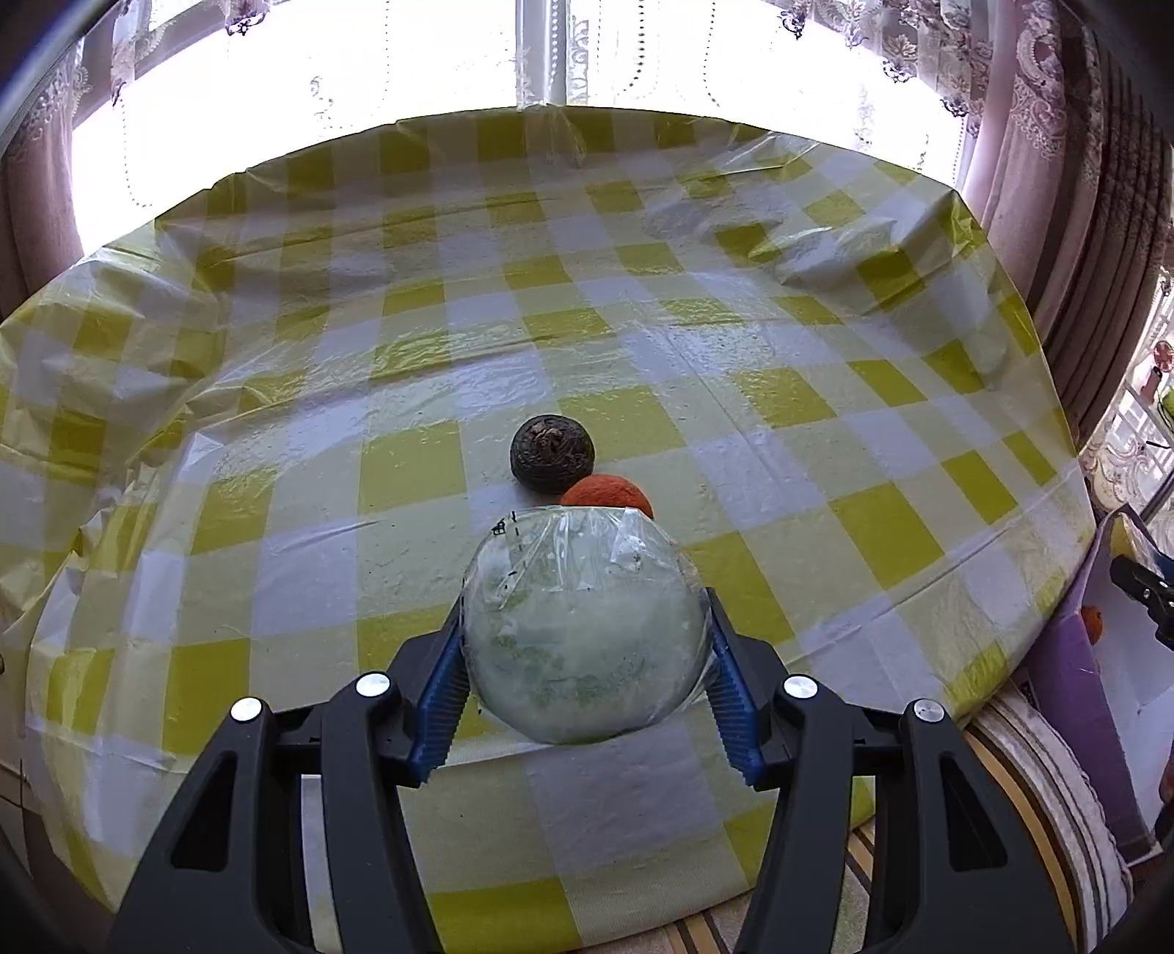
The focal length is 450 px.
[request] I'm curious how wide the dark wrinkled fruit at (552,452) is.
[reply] roughly 3.8 cm
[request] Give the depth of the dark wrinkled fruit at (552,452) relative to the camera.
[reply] Roughly 19.8 cm from the viewpoint.
